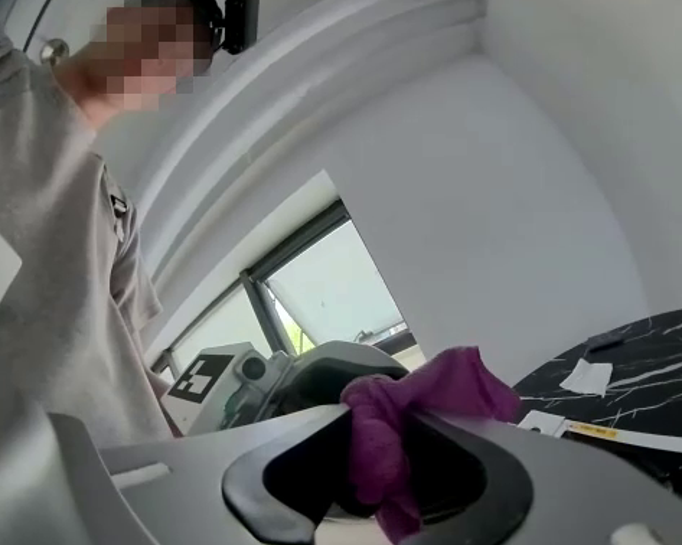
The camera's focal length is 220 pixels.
**Give me the depth of pixel (313, 250). (Unit: cm) Return JSON.**
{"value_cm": 165.7}

**Pixel (467, 444) — depth? (Unit: cm) Return JSON.**
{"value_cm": 5.1}

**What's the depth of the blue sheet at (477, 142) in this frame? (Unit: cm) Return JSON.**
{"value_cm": null}

**How far does the purple cloth at (421, 394) lie from the point of view of this shot? (Unit: cm) Return JSON.**
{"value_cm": 9.2}

